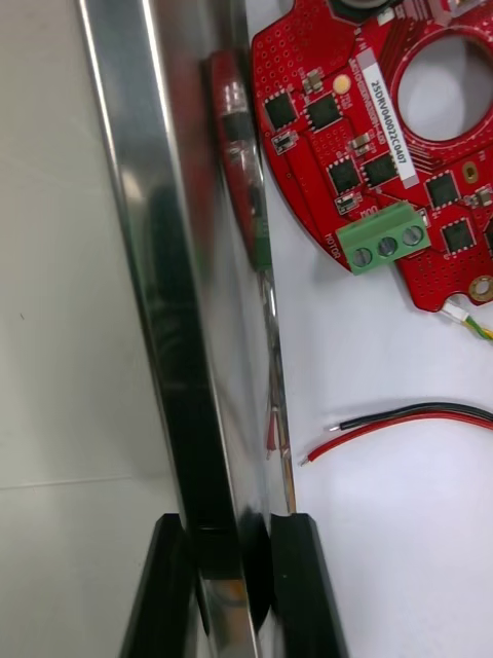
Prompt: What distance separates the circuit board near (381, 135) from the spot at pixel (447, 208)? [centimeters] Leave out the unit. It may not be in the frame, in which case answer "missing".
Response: 2.1

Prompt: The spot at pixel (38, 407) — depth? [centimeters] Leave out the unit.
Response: 10.8

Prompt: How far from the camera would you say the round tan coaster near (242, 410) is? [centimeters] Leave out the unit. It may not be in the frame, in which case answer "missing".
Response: missing

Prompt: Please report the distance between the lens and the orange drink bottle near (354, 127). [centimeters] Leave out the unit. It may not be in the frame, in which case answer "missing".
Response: missing

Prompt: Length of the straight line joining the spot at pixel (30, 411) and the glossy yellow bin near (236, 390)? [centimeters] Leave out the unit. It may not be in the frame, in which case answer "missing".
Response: missing

